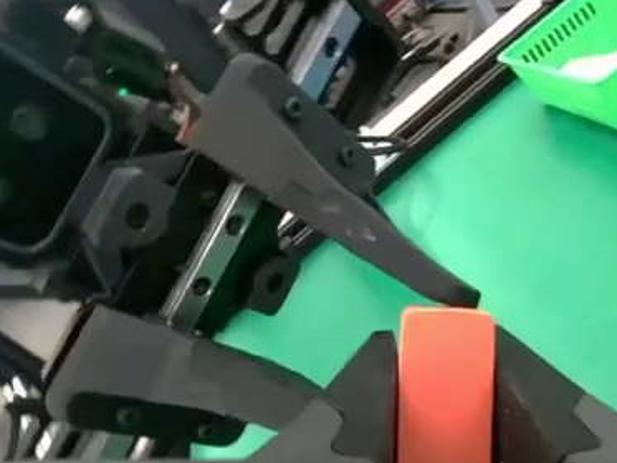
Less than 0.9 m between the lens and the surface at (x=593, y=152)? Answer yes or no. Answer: Yes
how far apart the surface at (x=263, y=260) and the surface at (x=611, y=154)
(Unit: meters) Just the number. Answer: 0.312
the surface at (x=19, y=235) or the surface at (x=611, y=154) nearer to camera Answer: surface at (x=19, y=235)
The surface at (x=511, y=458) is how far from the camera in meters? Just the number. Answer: 0.068
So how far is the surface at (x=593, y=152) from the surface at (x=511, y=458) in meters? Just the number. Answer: 0.373
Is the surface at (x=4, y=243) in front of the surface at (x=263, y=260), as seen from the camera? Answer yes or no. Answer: Yes
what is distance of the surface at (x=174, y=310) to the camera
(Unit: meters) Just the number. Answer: 0.146
